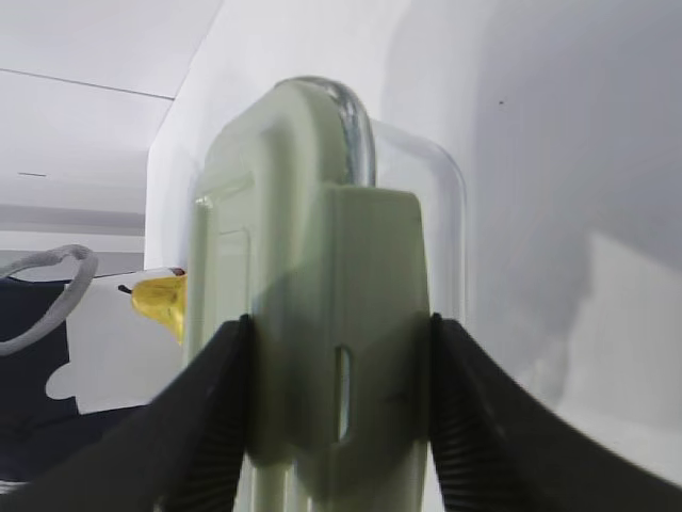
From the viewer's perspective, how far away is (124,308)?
49.6 cm

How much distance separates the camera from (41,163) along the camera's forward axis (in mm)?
944

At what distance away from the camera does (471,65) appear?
21.1 centimetres

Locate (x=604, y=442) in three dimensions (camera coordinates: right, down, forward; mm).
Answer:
(76, 60, 154)

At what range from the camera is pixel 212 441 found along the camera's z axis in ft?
0.261

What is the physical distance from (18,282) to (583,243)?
1.653ft

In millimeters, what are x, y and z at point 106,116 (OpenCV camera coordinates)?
(-354, -178, 786)

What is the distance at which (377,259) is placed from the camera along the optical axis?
0.352 ft

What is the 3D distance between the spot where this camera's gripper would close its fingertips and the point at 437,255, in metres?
0.115

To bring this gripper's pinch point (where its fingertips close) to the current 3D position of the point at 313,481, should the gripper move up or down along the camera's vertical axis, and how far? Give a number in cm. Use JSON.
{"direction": "down", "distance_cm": 2.2}

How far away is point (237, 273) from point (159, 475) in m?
0.086

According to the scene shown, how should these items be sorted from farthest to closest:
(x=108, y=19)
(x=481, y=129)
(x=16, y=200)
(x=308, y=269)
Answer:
(x=16, y=200) → (x=108, y=19) → (x=481, y=129) → (x=308, y=269)

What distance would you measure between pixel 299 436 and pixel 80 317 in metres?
0.439

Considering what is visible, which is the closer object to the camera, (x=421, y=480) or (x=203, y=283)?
(x=421, y=480)

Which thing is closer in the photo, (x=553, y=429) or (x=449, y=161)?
(x=553, y=429)

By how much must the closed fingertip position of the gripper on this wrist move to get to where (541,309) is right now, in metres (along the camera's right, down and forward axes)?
(0.067, -0.001, 0.054)

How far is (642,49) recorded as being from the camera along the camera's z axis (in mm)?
149

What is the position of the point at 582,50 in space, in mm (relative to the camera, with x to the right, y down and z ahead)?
(76, -59, 167)

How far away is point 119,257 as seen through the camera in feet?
4.581

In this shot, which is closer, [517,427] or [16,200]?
[517,427]

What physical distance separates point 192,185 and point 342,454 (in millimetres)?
562

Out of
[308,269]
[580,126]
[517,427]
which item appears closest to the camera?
[517,427]

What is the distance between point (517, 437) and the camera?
72 mm

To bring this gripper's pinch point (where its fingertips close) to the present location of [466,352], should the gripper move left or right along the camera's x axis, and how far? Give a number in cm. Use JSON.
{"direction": "right", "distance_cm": 2.4}

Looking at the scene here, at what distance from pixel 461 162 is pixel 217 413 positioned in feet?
0.518

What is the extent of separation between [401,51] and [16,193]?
1093mm

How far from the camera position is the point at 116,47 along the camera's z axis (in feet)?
2.006
